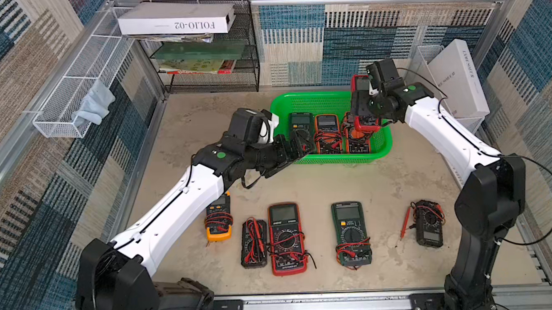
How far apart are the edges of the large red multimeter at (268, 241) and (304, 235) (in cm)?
9.6
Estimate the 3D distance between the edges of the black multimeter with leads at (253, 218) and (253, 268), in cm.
12.2
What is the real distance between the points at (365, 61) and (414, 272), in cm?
72.1
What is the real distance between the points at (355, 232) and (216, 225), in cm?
37.4
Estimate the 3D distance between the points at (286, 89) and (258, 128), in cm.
64.5
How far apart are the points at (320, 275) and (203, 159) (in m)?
0.47
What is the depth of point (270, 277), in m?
0.80
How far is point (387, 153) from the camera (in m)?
0.94
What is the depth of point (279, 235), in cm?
84.1
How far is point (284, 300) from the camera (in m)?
0.78
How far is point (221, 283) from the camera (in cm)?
80.3
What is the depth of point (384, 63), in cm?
70.2
